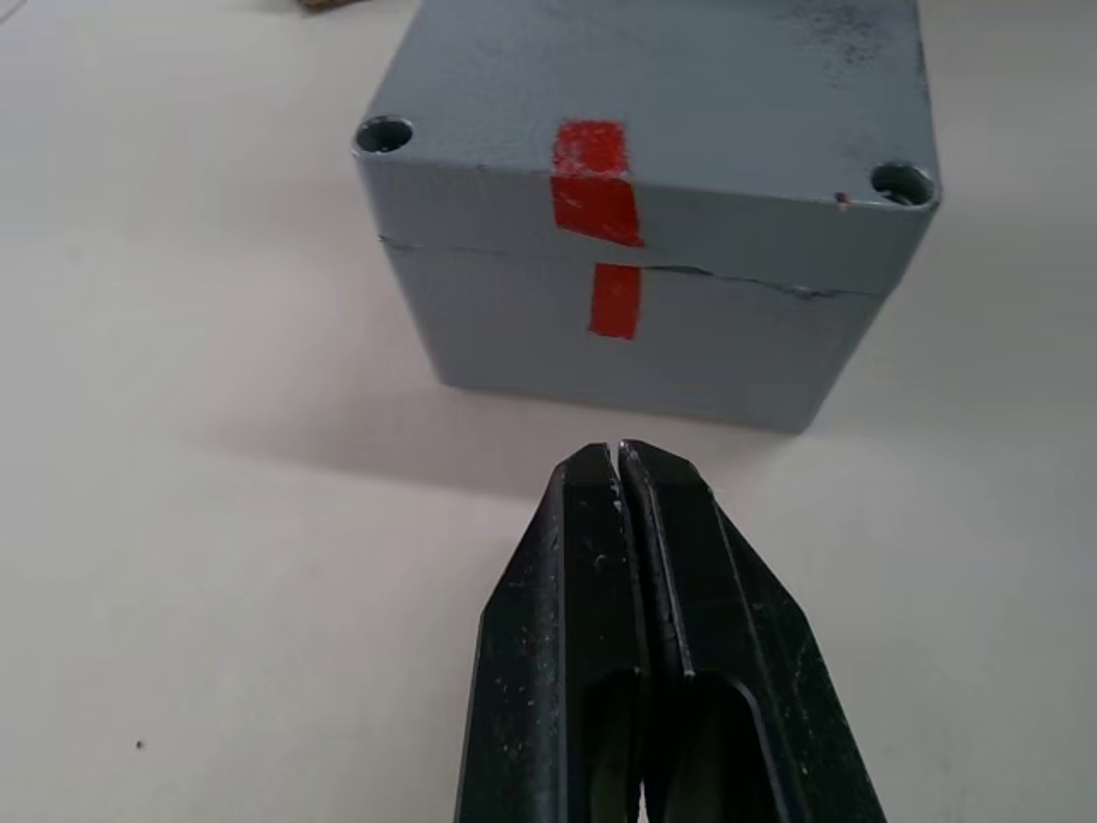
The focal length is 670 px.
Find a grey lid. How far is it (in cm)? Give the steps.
Pixel: (688, 105)
Edge pixels: (403, 146), (933, 146)
Apparent size = 933 - 403 = 530 px
Physical size: about 7.1 cm
Distance from the camera = focal length * physical size / apparent size = 670 * 7.1 / 530 = 9.0 cm
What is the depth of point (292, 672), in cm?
11.1
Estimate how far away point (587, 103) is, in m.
0.09
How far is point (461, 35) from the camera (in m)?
0.10
